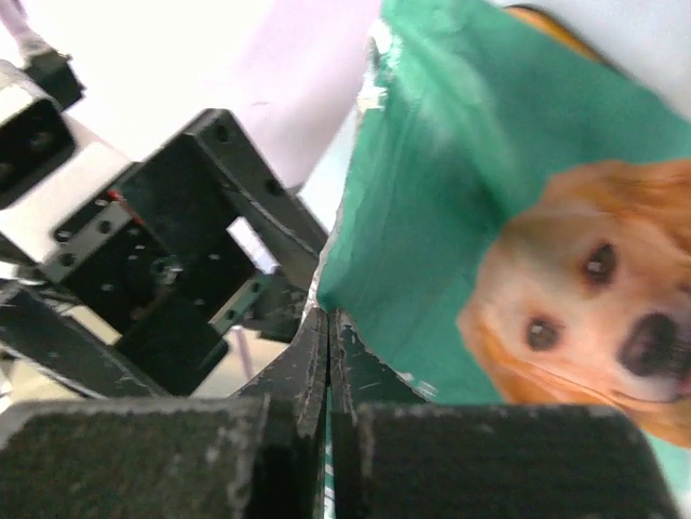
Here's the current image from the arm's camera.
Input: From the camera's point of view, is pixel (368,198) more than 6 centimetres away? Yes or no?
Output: yes
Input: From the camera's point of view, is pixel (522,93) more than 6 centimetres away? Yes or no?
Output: yes
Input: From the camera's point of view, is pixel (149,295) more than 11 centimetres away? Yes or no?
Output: yes
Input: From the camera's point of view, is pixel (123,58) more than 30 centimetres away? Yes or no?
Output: yes
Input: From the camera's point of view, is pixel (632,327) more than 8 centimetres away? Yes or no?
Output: yes
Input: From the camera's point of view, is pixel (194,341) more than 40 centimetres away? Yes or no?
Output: no
